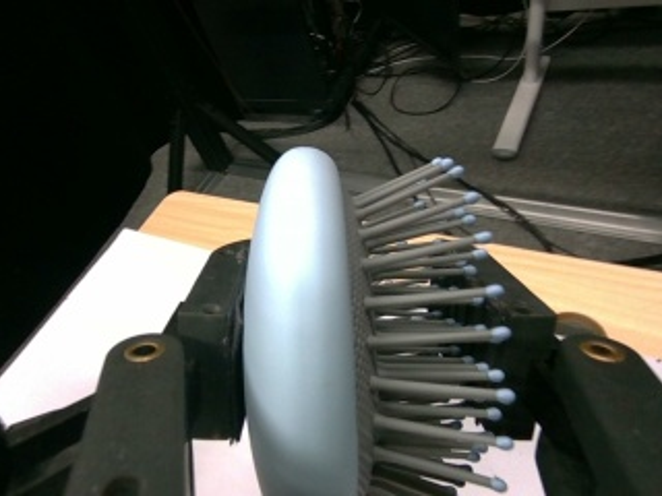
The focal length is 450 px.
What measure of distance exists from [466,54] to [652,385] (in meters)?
1.96

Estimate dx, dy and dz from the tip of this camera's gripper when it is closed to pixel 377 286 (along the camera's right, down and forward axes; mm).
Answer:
(7, 1, -22)

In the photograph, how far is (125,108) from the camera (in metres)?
1.35

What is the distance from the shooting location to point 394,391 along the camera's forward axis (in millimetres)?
79

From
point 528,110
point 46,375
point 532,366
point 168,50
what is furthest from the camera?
point 528,110

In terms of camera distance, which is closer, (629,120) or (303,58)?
(629,120)

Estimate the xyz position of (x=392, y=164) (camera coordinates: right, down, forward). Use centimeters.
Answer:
(20.3, -28.2, 152.9)

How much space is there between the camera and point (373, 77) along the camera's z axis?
1863mm

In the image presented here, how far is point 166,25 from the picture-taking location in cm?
130.5

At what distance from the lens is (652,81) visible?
1458 millimetres

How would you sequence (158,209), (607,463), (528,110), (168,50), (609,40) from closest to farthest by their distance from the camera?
(607,463), (158,209), (168,50), (528,110), (609,40)

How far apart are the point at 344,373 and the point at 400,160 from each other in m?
1.51

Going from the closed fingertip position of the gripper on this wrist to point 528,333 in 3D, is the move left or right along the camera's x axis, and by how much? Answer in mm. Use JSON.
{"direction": "right", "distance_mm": 30}

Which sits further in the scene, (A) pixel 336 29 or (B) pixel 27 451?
(A) pixel 336 29

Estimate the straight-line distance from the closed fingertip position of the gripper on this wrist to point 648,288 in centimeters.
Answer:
40.5

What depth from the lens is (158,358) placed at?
0.06 meters

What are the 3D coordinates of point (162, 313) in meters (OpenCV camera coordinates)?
(-0.189, 0.073, 0.494)

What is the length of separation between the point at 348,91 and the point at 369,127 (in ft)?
0.58

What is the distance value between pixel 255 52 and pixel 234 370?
168.4cm

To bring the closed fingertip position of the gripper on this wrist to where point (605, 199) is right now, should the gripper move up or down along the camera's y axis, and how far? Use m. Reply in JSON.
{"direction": "up", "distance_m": 0.137}

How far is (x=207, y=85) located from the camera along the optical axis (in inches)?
59.74

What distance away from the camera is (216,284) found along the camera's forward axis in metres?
0.08

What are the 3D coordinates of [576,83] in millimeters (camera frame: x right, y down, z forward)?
(814, -548, 1536)

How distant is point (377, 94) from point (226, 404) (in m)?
1.84

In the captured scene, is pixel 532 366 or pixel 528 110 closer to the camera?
pixel 532 366

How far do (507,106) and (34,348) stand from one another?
153.0cm

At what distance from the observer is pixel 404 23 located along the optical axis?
5.593 feet
